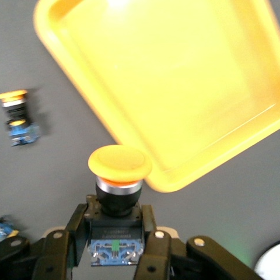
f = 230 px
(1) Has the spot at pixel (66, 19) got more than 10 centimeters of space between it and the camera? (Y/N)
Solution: Y
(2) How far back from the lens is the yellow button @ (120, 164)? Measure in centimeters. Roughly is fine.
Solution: 14 centimeters
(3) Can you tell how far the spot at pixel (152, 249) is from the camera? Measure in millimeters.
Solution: 103 millimeters
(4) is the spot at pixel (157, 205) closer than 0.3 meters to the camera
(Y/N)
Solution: N
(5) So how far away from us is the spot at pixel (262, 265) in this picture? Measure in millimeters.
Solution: 456 millimeters
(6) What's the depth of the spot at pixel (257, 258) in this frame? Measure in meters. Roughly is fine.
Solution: 0.48 meters
